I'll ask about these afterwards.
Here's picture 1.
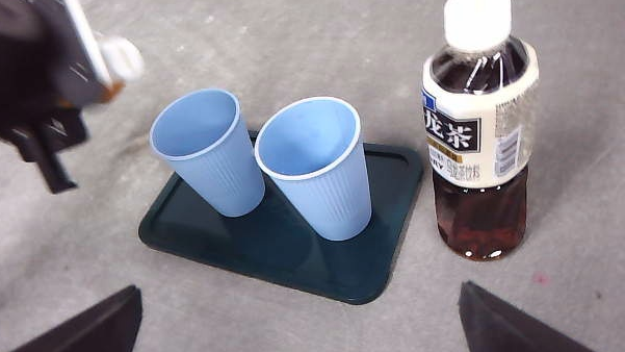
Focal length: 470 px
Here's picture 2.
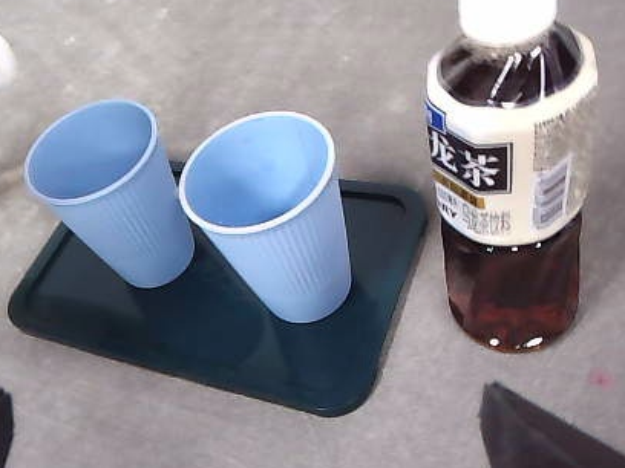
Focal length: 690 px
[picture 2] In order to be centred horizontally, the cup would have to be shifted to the right.
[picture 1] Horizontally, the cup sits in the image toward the left.
